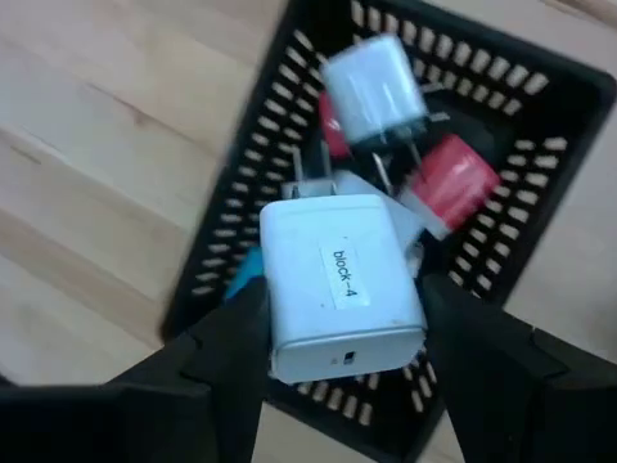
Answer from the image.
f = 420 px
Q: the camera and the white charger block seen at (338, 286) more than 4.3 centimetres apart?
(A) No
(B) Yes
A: B
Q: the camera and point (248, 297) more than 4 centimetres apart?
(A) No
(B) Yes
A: B
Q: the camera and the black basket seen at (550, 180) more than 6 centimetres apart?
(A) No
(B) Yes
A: B
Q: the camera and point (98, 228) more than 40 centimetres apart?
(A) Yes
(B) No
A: B
